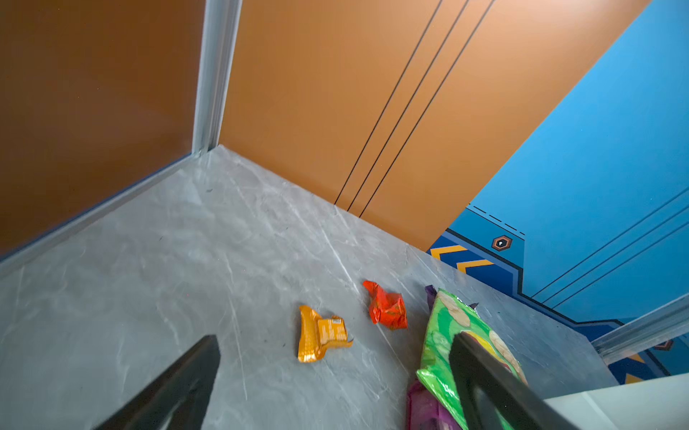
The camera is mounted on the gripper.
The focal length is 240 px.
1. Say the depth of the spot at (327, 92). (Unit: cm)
Maybe 49.7cm.
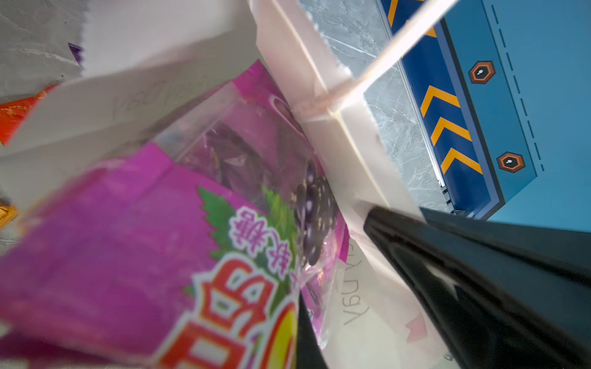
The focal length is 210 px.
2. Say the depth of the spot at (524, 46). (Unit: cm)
Maybe 38.1cm.
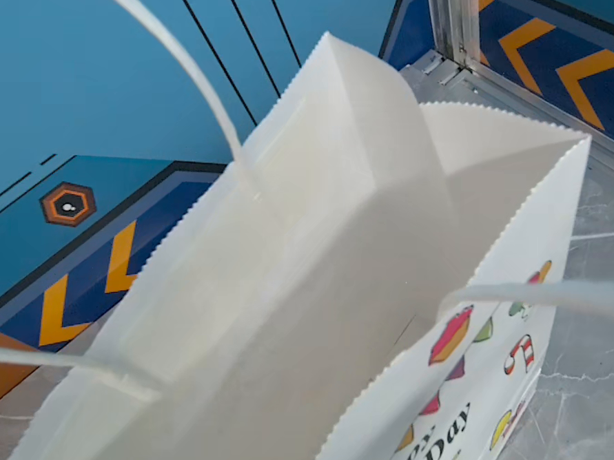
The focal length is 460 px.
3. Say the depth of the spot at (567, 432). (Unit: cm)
Maybe 31.6cm.
